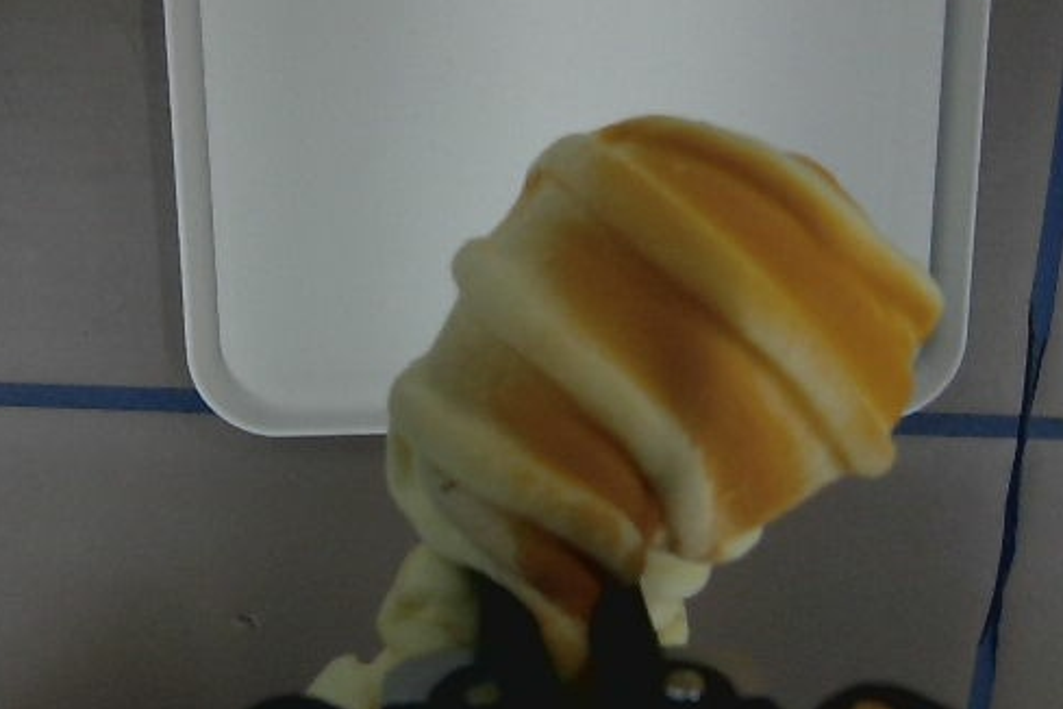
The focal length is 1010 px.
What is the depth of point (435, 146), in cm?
39.2
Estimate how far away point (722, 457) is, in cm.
13.4
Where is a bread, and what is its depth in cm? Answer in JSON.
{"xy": [679, 342], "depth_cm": 13.4}
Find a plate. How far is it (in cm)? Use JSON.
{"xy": [394, 20], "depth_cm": 38.3}
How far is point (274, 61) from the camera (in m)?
0.385
